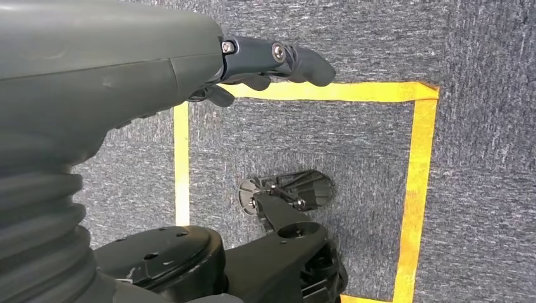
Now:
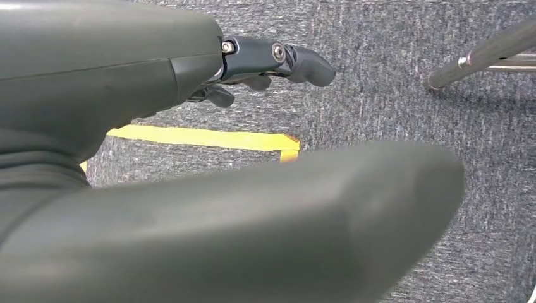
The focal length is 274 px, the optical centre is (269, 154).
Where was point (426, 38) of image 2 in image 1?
out of view
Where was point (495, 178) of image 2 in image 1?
out of view
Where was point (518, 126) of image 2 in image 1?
out of view
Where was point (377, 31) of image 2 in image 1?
out of view
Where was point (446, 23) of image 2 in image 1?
out of view
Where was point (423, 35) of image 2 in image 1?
out of view
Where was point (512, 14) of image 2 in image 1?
out of view
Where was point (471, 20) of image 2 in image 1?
out of view
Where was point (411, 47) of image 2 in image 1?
out of view
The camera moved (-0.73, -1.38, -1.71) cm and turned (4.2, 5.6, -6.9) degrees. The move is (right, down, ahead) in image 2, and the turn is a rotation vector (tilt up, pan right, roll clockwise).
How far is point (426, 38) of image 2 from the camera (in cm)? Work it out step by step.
Match in image 1: out of view, so can't triangulate
Depth ~ 61.1 cm
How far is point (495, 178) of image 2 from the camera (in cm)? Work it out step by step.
Match in image 1: out of view, so can't triangulate
Depth ~ 60.8 cm
